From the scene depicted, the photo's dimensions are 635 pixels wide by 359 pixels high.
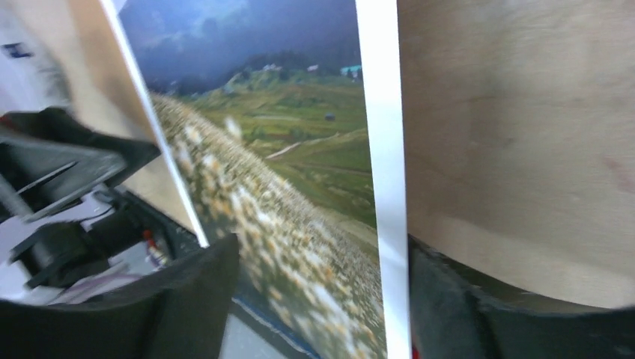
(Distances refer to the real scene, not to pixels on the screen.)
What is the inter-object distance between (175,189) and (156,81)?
0.141 m

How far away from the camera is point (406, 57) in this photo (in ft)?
0.448

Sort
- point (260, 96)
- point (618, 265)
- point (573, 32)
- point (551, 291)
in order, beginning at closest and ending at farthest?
1. point (573, 32)
2. point (618, 265)
3. point (551, 291)
4. point (260, 96)

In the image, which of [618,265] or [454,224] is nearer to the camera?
[618,265]

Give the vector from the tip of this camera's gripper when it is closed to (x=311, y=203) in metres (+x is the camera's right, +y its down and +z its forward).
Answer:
(-0.006, -0.014, 0.054)

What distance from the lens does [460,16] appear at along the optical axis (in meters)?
0.117

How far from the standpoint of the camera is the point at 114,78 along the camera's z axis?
343mm

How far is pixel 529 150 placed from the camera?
123 millimetres

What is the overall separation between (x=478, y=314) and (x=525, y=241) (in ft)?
0.277

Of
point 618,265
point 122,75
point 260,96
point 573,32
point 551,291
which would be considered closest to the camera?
point 573,32

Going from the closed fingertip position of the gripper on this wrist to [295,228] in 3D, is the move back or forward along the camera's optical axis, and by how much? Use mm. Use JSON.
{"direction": "forward", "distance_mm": 79}

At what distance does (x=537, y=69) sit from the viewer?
110 mm

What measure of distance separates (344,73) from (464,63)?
0.049 metres

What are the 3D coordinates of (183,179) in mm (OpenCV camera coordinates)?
(-139, -5, 322)

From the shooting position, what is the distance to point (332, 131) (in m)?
0.165

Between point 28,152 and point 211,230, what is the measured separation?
0.160m

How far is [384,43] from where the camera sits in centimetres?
12.2

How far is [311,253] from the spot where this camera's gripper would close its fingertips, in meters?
0.078

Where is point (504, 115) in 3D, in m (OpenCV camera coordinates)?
(0.069, -0.026, 0.123)

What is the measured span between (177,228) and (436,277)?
16.07 inches

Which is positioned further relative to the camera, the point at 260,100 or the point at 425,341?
the point at 260,100

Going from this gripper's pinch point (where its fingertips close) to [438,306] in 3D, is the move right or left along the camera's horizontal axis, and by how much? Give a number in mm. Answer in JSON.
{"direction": "right", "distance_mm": 37}

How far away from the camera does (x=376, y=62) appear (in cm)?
12.6

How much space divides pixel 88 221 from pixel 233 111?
50.7 centimetres

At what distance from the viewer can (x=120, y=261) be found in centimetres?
58.4

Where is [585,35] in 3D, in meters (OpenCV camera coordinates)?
(0.080, -0.046, 0.099)

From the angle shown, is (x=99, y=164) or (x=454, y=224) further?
(x=99, y=164)
